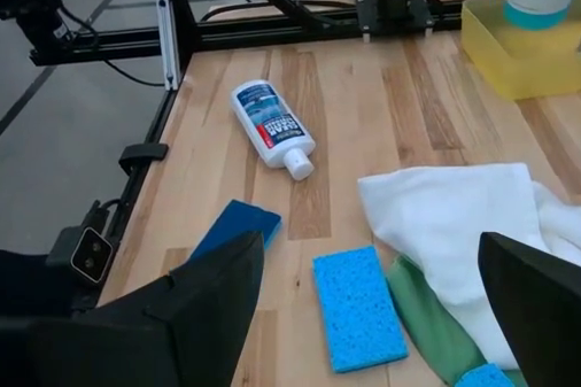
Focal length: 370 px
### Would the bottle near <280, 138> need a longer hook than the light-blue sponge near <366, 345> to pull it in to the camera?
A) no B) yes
B)

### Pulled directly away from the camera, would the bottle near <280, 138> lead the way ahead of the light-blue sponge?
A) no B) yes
B)

